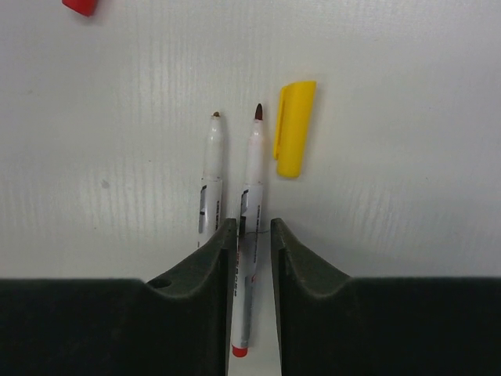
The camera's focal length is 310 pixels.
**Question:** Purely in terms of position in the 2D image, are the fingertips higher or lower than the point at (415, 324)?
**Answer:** higher

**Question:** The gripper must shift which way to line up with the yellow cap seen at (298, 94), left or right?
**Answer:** right

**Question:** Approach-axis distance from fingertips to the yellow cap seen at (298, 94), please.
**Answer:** around 29 mm

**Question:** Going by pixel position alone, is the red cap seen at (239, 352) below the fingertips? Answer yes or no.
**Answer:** yes

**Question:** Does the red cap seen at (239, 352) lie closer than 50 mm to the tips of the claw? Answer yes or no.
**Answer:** no

